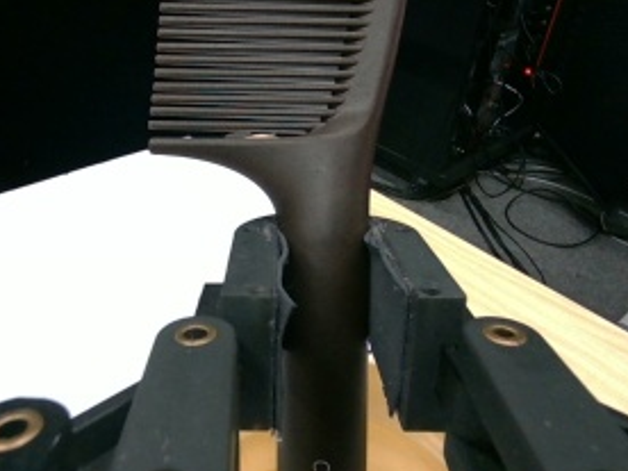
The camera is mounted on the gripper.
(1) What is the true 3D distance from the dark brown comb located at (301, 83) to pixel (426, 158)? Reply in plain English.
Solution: Close to 155.6 cm.
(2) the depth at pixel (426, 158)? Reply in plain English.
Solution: Close to 159.0 cm.
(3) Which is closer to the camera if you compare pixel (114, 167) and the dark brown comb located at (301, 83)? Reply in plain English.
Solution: The dark brown comb located at (301, 83), by the look of it.
